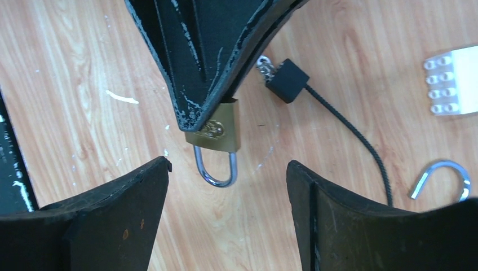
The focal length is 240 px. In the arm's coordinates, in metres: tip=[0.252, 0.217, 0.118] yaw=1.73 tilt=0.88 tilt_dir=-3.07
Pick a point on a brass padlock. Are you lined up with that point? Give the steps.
Brass padlock: at (218, 138)
Going straight down, the gripper lands at: (221, 151)
Error right in the picture: about -0.005 m
Error up in the picture: about 0.015 m
Picture right, in the arm's axes = (cos(yaw), sin(yaw)) = (cos(1.73), sin(1.73)) = (-0.159, 0.987)
Picture up, in the arm's axes = (-sin(yaw), cos(yaw)) = (-0.987, -0.159)
Move = error right * picture right + error up * picture up = -0.005 * (-0.159, 0.987) + 0.015 * (-0.987, -0.159) = (-0.014, -0.007) m
Target = tip + move = (0.252, 0.217) + (-0.014, -0.007) = (0.238, 0.210) m
Length of the move = sqrt((-0.014)^2 + (-0.007)^2) = 0.016 m
Lined up (within 0.02 m)? 0.016 < 0.02, so yes
